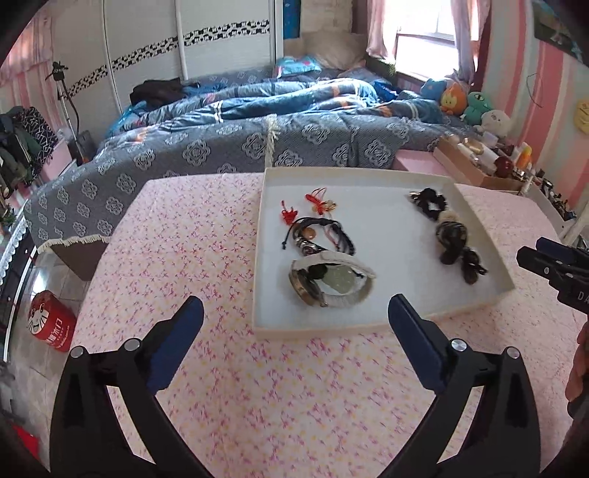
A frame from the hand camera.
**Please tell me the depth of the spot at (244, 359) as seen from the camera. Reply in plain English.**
Looks like 186 millimeters.

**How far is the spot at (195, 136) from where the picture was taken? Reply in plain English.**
I'd estimate 590 millimeters.

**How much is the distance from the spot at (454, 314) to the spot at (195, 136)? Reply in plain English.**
Around 726 millimeters.

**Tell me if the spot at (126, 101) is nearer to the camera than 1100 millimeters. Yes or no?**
No

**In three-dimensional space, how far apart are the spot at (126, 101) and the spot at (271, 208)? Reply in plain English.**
Estimated: 2878 millimeters.

